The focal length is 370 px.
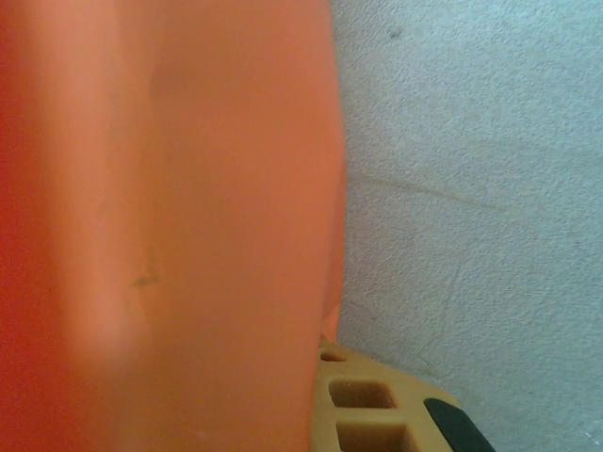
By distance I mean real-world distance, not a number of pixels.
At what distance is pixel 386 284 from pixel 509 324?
28 mm

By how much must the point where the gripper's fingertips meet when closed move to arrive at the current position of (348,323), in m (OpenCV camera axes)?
(0.012, -0.008, 0.003)

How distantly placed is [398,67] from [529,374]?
0.076m

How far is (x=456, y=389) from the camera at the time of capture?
0.291 feet

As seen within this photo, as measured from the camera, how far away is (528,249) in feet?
0.264

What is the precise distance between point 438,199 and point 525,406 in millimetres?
51

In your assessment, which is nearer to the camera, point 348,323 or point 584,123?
point 584,123

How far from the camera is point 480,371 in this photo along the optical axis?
86 millimetres

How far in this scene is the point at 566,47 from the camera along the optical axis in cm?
7.5

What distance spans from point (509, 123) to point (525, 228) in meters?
0.023

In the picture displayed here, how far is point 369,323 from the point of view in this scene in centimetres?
9.5

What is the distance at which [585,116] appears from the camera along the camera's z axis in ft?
0.244

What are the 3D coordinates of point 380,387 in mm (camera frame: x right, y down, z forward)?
(16, 32, 72)

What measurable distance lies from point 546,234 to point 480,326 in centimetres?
2.5

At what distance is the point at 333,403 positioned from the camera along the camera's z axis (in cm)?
6.5

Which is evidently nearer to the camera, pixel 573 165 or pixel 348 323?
pixel 573 165

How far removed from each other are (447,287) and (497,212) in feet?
0.067

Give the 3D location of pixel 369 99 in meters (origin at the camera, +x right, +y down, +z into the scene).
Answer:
(0.017, -0.030, 0.090)

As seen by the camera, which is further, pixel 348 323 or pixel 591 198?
pixel 348 323

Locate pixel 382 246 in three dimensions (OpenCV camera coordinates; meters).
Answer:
(0.021, 0.006, 0.092)

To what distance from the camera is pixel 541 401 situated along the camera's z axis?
8.2cm

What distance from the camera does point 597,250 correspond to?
2.98 inches

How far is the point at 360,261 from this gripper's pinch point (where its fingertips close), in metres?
0.029
